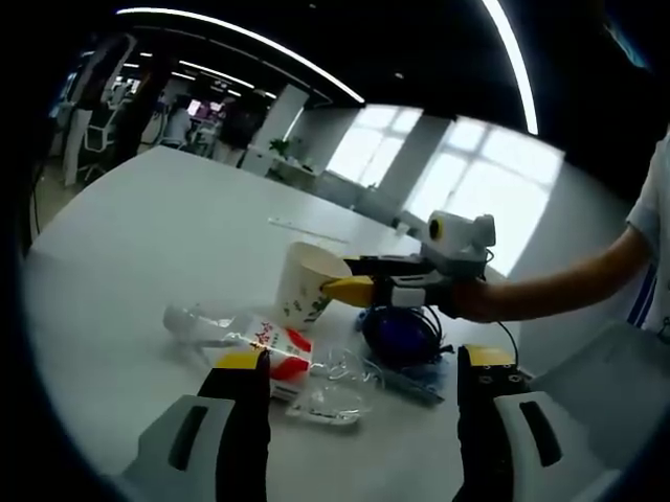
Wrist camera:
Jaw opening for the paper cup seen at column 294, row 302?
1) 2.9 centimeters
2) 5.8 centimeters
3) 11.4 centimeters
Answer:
2
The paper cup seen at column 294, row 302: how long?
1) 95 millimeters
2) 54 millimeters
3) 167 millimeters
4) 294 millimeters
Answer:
1
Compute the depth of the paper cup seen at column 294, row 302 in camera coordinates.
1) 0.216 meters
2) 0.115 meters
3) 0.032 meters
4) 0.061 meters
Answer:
1
